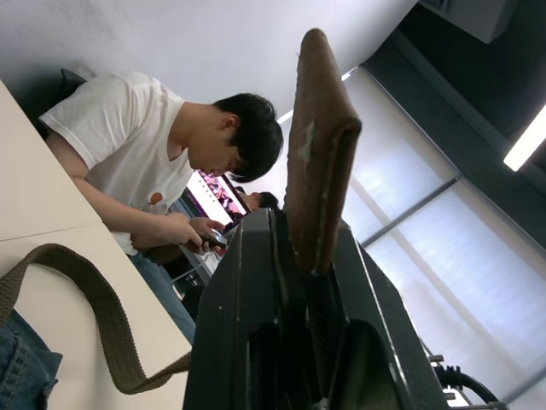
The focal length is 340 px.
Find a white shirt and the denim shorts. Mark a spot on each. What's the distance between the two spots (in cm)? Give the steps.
White shirt: at (116, 120), depth: about 76.9 cm
Denim shorts: at (29, 366), depth: about 26.2 cm
Gap across the image: about 35.9 cm
Depth gap = 76.9 - 26.2 = 50.7 cm
Distance = sqrt(gap across the image^2 + depth gap^2) = sqrt(35.9^2 + 50.7^2) = 62.1 cm
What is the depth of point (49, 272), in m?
0.38
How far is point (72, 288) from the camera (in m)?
0.40
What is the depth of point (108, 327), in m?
0.39
